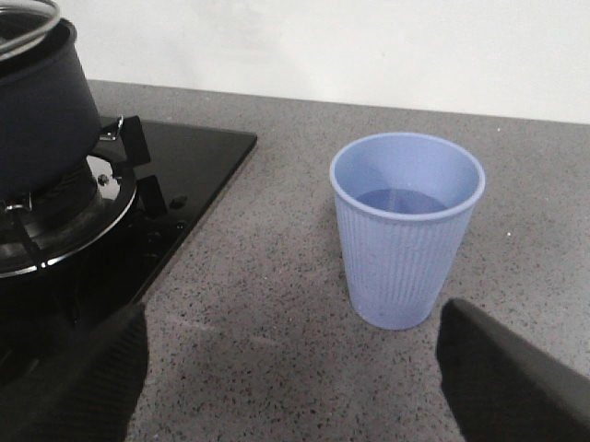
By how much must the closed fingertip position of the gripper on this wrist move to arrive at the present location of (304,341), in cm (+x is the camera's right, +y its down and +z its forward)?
(0.3, 5.2, 17.4)

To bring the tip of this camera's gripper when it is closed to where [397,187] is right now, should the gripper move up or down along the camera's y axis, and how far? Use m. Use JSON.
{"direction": "up", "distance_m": 0.047}

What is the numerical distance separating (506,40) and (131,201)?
0.392 meters

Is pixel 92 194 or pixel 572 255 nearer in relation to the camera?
pixel 572 255

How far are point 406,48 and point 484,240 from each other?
24.1cm

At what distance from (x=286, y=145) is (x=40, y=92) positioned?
0.790 feet

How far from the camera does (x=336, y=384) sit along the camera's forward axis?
0.875ft

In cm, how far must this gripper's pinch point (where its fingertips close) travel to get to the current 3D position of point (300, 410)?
16.0

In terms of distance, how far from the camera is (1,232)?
328mm

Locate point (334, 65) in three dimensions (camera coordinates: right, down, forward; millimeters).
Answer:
(41, -169, 526)

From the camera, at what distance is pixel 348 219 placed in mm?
242

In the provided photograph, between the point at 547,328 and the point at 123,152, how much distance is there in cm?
38.8

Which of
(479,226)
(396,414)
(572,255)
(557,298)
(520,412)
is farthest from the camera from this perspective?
(479,226)

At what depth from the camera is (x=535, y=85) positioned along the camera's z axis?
1.549 feet

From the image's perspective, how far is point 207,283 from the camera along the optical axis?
334 mm

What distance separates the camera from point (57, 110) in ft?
1.039

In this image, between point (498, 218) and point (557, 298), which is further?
point (498, 218)

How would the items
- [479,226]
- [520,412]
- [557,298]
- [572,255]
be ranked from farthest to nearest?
[479,226] → [572,255] → [557,298] → [520,412]

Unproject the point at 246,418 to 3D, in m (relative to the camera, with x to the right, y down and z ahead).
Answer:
(-0.029, 0.116, 0.254)

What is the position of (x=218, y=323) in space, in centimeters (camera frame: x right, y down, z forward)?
(-5.4, 7.6, 30.5)

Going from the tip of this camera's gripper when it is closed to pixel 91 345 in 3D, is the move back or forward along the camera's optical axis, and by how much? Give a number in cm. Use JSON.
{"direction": "back", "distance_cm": 2.7}

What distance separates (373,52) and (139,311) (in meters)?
0.458

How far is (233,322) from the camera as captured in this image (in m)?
0.305

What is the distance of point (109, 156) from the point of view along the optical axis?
0.445 metres

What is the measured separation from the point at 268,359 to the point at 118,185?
0.229 meters

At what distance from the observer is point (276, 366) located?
27.8 cm

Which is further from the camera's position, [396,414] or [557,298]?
[557,298]
